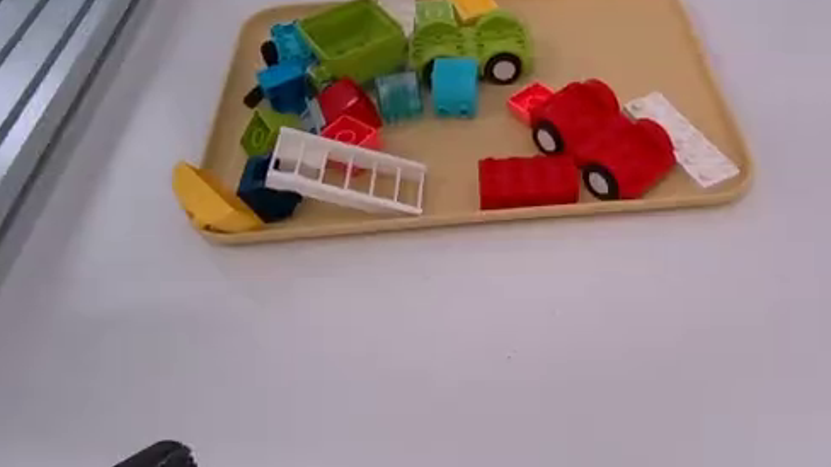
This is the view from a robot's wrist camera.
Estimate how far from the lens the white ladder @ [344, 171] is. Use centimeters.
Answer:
44.1
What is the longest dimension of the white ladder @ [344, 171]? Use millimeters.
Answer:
98
